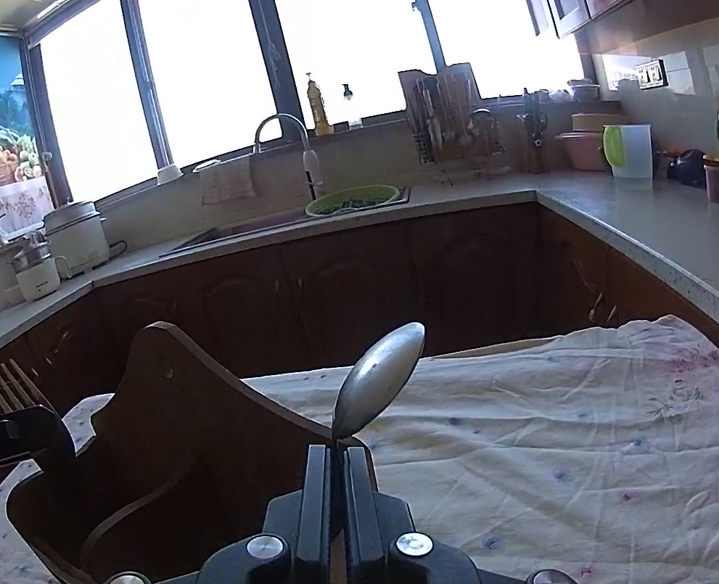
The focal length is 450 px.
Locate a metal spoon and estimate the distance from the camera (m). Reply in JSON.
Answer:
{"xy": [385, 375], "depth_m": 0.121}

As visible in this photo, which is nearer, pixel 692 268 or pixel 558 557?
pixel 558 557

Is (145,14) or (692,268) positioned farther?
(145,14)

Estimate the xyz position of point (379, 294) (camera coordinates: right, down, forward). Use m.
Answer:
(0.055, 0.008, 1.252)

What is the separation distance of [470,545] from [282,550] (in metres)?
0.206

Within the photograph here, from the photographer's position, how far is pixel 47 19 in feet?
5.472

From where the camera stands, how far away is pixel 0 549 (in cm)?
25.7

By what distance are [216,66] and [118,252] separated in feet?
3.151

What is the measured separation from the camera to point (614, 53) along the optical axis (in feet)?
4.449

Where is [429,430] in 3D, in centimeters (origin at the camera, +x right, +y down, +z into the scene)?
(5.8, 11.0, 34.4)

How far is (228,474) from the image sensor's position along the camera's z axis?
144mm

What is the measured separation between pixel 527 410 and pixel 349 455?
279 mm

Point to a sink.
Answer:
[247,230]

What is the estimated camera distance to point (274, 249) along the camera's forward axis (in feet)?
4.091

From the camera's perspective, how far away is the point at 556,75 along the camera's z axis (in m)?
1.579

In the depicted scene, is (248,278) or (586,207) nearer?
(586,207)

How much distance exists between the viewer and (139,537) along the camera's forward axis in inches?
4.64

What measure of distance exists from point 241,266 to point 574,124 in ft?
4.050

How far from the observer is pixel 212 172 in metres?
1.742

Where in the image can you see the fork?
(11, 389)
